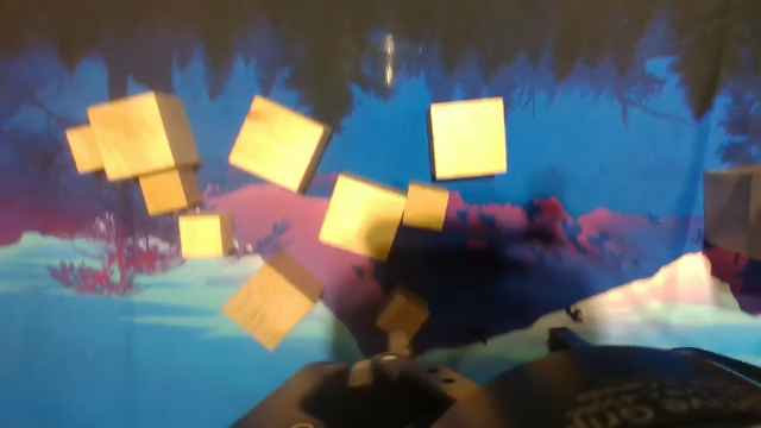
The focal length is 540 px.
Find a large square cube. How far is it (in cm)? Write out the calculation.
Location: (140, 124)
Endpoints: (98, 147), (189, 124)
Span in the image = √((189 − 98)² + (147 − 124)²) = 94 px
Physical span ≈ 6.3 cm
Depth = focal length × physical span / span in the image = 540 × 6.3 / 94 = 36.2 cm
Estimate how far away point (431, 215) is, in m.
0.39
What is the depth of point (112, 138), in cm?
36.4
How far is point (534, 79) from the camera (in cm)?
40.5
